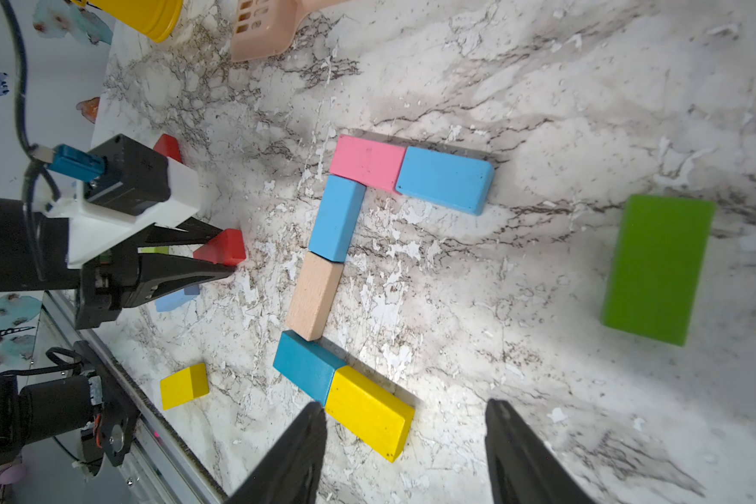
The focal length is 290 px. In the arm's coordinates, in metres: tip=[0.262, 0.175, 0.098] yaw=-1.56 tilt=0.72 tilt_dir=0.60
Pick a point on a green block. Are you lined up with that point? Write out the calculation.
Green block: at (657, 267)
Spot straight below the gripper: (467, 360)
Gap right in the picture ≈ 0.091 m
Gap up in the picture ≈ 0.051 m
Picture right, in the arm's axes = (cos(yaw), sin(yaw)) = (cos(-1.56), sin(-1.56)) = (0.011, -1.000)
Picture up, in the arm's axes = (-sin(yaw), cos(yaw)) = (1.000, 0.011)
Move = gap right × picture right + gap up × picture up = 0.091 × (0.011, -1.000) + 0.051 × (1.000, 0.011) = (0.052, -0.090) m
Goal = tip + move = (0.262, 0.175) + (0.052, -0.090) = (0.314, 0.085) m
Length of the move = √(0.052² + (-0.090)²) = 0.104 m
Lined up (within 0.02 m)? 0.104 ≥ 0.02, so no
